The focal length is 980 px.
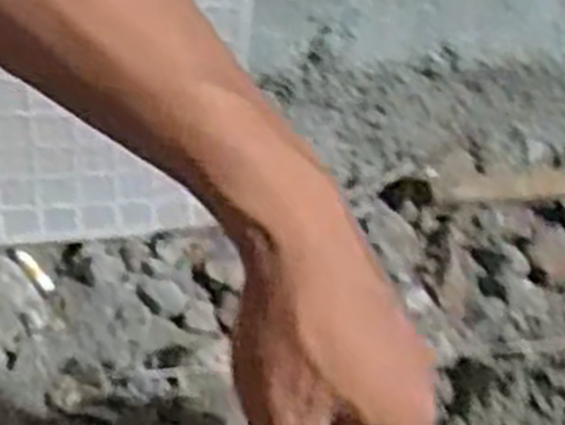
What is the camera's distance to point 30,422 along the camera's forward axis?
1.898 feet

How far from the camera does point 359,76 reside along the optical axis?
2.215 feet

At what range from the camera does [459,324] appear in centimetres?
63.1

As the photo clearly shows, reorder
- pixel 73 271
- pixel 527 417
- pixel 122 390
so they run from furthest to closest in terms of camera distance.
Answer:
1. pixel 73 271
2. pixel 122 390
3. pixel 527 417

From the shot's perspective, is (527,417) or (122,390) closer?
(527,417)

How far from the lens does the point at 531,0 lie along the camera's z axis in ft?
2.13

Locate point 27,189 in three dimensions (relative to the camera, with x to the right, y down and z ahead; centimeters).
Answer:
(-15.9, -1.5, 63.1)

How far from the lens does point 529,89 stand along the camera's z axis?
716 mm

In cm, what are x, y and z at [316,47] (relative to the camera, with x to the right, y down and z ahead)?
(2.3, -11.1, 65.4)

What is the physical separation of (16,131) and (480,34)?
1.021 feet

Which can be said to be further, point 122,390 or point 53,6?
point 122,390

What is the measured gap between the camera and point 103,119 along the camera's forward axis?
33.2cm

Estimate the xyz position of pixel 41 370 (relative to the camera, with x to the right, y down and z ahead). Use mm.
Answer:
(-144, 95, 605)

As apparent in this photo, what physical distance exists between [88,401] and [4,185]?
146mm

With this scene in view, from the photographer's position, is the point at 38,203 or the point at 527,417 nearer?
the point at 527,417

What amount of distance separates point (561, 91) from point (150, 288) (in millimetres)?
338

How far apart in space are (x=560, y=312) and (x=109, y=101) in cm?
42.2

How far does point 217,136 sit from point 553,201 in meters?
0.44

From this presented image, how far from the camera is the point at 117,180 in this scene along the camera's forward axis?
634 mm

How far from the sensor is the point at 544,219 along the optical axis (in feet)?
2.30

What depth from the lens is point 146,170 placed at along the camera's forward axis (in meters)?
0.63

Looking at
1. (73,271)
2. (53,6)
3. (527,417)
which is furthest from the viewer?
(73,271)

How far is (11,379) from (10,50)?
32.8cm
